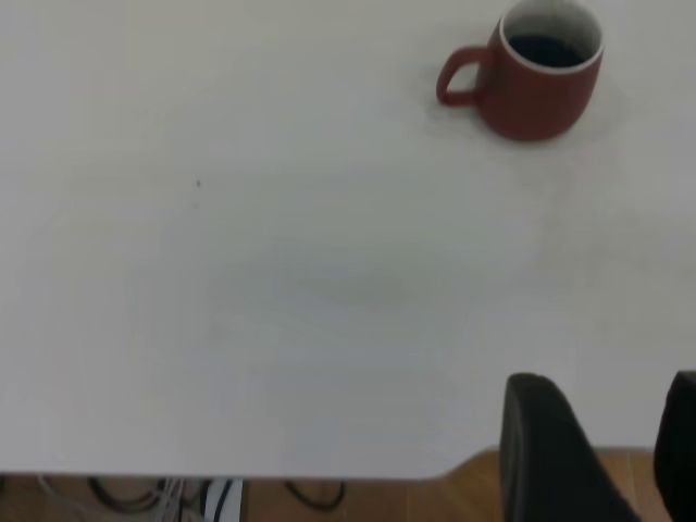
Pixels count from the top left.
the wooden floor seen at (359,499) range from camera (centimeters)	120.7
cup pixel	(539,71)
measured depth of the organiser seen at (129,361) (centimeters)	can't see any organiser
